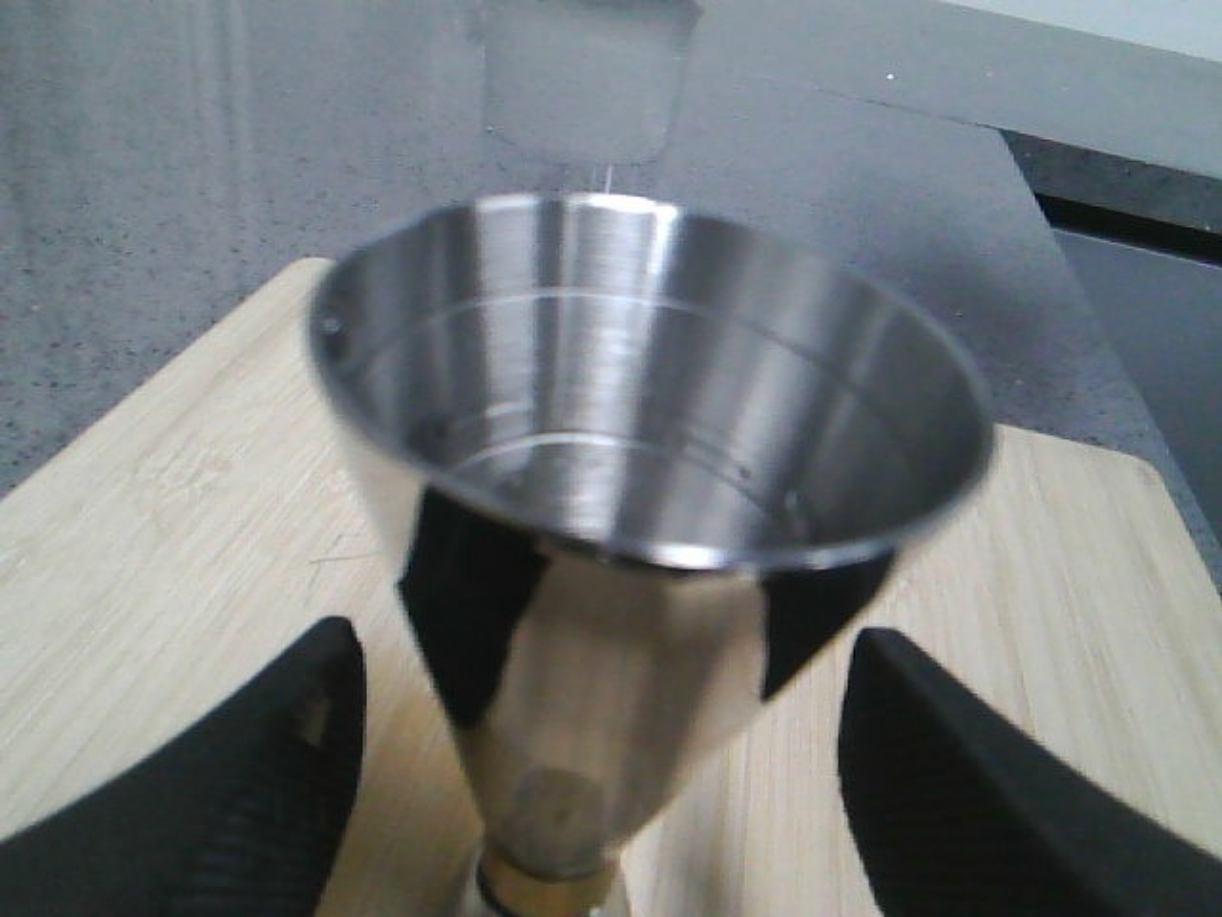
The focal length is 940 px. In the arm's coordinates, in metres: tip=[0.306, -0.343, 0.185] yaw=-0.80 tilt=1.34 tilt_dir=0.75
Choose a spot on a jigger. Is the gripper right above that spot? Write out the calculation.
Jigger: pixel (652, 440)
Spot straight below the gripper: (608, 688)
Gap right in the picture ≈ -0.001 m
Gap up in the picture ≈ -0.006 m (measured in the arm's xy plane; from this camera angle, the point appears above the landing spot)
Picture right, in the arm's axes = (cos(yaw), sin(yaw)) = (cos(-0.80), sin(-0.80)) = (0.697, -0.717)
Picture up, in the arm's axes = (-sin(yaw), cos(yaw)) = (0.717, 0.697)
Move = gap right * picture right + gap up * picture up = -0.001 * (0.697, -0.717) + (-0.006) * (0.717, 0.697) = (-0.005, -0.003) m
Goal = tip + move = (0.306, -0.343) + (-0.005, -0.003) = (0.301, -0.346) m
Distance to move = sqrt((-0.005)^2 + (-0.003)^2) = 0.006 m
Lined up (within 0.02 m)? 0.006 < 0.02, so yes
